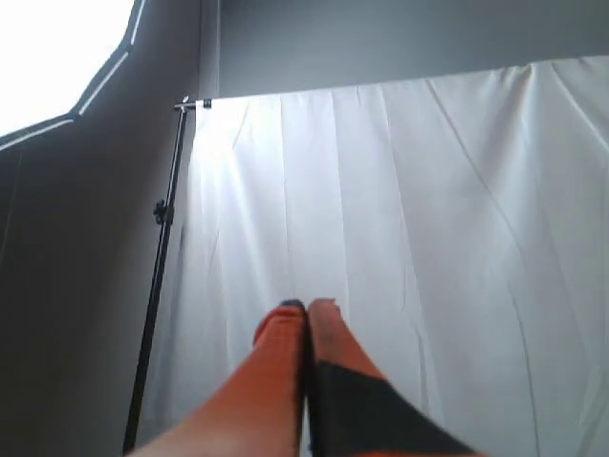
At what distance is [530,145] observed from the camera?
95.3 cm

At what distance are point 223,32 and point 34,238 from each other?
3.364 feet

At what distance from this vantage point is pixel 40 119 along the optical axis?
916 millimetres

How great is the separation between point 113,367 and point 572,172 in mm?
1013

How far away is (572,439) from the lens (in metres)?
0.740

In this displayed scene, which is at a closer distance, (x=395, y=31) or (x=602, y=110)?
(x=602, y=110)

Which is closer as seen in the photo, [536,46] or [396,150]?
[396,150]

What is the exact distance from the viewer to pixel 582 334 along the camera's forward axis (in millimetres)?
806

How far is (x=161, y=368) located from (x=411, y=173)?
2.146ft

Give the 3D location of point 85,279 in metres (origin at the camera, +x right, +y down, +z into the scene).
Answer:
(-0.497, 0.115, 1.083)

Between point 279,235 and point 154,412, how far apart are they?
41.9 cm

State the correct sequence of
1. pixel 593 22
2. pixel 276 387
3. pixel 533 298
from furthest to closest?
pixel 593 22, pixel 533 298, pixel 276 387

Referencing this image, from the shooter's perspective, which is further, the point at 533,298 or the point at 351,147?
the point at 351,147

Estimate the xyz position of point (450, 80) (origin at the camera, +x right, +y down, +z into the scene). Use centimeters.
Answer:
(33.6, -34.0, 107.5)

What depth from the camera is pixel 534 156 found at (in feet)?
3.093

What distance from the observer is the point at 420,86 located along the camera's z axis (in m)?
1.092

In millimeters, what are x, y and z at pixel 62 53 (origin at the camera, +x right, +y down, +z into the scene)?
(-493, -358, 953)

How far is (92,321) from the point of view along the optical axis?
1.078 m

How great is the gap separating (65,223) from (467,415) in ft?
2.930

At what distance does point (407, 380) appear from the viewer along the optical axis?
84.2cm

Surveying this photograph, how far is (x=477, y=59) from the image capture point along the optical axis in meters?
1.347

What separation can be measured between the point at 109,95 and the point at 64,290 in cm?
48.1

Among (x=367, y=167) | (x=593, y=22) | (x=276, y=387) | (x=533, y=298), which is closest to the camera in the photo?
(x=276, y=387)
